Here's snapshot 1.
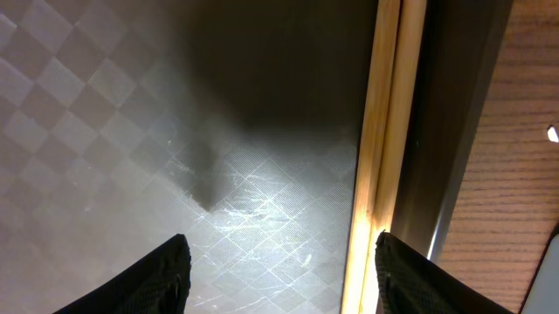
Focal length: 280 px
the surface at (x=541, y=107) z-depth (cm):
10
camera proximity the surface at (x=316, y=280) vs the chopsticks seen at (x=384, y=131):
chopsticks seen at (x=384, y=131)
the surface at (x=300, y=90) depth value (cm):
10
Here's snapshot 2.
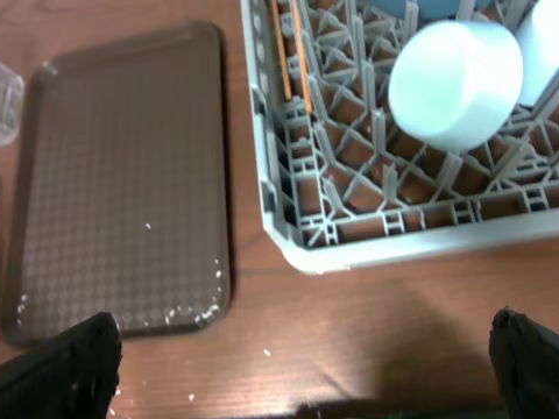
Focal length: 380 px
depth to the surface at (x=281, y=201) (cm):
35
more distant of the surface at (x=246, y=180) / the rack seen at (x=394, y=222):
surface at (x=246, y=180)
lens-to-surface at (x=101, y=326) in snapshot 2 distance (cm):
9
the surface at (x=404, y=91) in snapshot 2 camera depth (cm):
34
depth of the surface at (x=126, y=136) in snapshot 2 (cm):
51
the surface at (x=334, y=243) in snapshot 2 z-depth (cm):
39
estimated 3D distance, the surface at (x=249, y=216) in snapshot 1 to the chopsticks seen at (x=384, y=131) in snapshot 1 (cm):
6
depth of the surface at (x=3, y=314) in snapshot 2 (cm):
48
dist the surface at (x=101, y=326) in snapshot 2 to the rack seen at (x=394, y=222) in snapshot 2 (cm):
33
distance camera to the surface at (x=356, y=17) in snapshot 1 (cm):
9
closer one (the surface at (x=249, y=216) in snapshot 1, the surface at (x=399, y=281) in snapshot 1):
surface at (x=399, y=281) in snapshot 1
